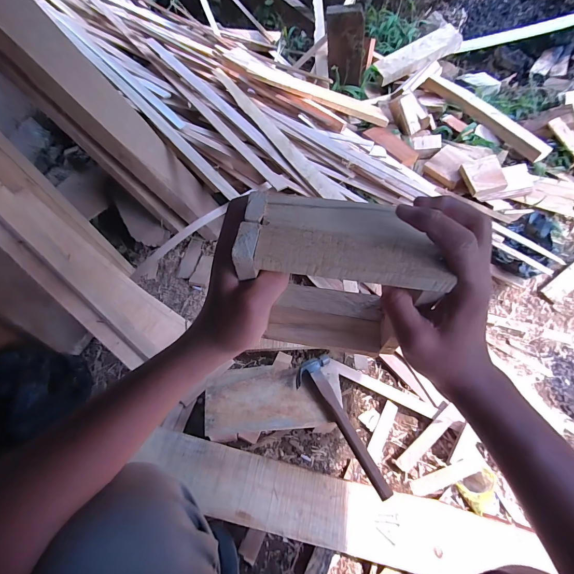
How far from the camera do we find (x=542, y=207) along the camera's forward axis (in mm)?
1014

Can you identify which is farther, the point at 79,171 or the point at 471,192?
the point at 79,171

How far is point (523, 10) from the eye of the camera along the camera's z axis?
4.237ft

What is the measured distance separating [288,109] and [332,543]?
1.14 metres

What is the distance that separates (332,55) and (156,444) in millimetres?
1263

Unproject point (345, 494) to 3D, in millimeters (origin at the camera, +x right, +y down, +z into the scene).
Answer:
(116, 413, 630)

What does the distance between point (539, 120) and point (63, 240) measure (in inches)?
55.22

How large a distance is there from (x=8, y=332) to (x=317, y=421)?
0.69m

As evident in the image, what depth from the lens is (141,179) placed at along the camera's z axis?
0.90m

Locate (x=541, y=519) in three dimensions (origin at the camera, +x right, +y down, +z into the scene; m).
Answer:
(0.181, 0.166, 0.223)

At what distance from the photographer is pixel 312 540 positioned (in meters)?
0.58

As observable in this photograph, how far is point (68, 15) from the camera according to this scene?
1.13 meters

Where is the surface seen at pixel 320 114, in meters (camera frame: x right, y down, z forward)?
(0.106, -0.544, 1.022)

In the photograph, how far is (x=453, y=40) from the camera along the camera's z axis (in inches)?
47.62

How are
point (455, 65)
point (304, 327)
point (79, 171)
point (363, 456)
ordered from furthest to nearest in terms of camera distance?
point (455, 65), point (79, 171), point (363, 456), point (304, 327)

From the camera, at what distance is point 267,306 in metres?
0.24

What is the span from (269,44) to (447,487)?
165.2 cm

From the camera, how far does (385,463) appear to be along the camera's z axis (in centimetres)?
67.8

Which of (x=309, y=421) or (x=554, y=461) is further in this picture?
(x=309, y=421)

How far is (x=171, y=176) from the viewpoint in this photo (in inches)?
36.45

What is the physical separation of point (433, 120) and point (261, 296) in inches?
47.46

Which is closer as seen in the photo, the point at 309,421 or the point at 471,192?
the point at 309,421

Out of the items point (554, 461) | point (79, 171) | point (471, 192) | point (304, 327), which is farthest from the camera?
point (79, 171)
